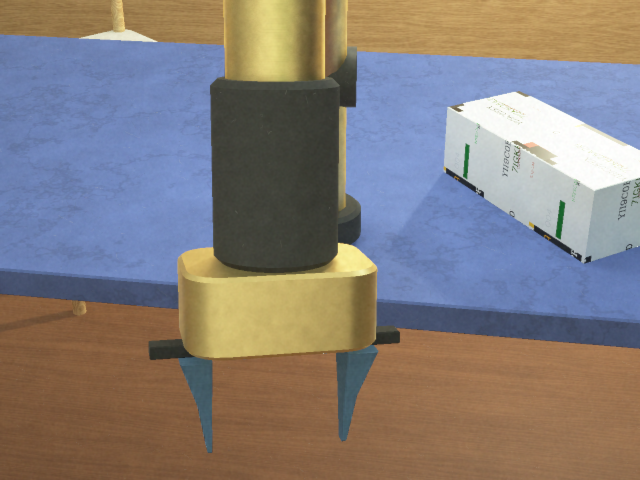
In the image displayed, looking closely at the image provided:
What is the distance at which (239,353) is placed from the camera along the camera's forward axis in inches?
16.46

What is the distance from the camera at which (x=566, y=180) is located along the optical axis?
940mm

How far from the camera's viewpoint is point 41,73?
1.416 meters

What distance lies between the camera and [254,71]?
40.6cm

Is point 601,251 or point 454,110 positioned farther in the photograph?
point 454,110

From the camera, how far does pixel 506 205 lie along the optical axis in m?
1.034

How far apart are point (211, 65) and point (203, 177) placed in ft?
1.227

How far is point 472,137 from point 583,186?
172 millimetres

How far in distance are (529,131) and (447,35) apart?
251.3cm

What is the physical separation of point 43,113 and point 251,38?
944 mm

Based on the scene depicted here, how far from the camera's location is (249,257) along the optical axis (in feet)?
1.368

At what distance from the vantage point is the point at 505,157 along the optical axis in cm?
101.6

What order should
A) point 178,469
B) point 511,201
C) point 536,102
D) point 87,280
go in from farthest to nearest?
point 178,469, point 536,102, point 511,201, point 87,280

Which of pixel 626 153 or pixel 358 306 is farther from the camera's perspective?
pixel 626 153

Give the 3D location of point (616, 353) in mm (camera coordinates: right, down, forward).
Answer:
(604, 231, 2026)

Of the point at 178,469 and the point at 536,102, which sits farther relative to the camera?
the point at 178,469

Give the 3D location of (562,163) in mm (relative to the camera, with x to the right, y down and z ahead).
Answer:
(234, -74, 958)

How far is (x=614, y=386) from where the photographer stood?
1.932 meters

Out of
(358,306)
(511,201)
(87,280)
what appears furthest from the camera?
(511,201)

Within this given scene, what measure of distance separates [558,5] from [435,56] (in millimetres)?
2077

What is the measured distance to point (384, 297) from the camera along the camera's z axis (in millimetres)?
898

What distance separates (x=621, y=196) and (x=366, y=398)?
41.34 inches

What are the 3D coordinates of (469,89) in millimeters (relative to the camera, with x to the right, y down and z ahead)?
(203, -205, 1352)
